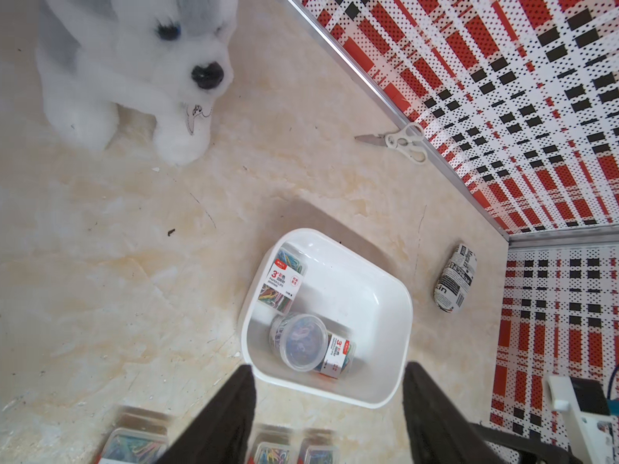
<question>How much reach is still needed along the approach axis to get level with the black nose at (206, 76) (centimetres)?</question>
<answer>13.6</answer>
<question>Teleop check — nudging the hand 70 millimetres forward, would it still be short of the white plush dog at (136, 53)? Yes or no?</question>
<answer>Yes</answer>
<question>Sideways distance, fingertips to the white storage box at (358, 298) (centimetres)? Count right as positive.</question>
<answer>5.1</answer>
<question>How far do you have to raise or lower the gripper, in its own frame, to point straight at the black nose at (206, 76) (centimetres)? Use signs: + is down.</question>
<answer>-9.5</answer>
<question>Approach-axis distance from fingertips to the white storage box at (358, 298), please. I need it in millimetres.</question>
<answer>266</answer>
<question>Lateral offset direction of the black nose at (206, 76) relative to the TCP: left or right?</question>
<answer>left</answer>
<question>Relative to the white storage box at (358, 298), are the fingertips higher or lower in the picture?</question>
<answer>Lower</answer>
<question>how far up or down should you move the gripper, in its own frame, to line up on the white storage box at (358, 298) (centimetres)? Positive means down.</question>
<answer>19.5</answer>
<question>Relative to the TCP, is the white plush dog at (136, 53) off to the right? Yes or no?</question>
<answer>No</answer>
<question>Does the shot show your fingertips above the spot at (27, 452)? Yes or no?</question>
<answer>Yes</answer>
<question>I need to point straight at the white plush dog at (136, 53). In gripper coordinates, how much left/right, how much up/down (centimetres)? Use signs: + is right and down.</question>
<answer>[-11.3, -10.5]</answer>
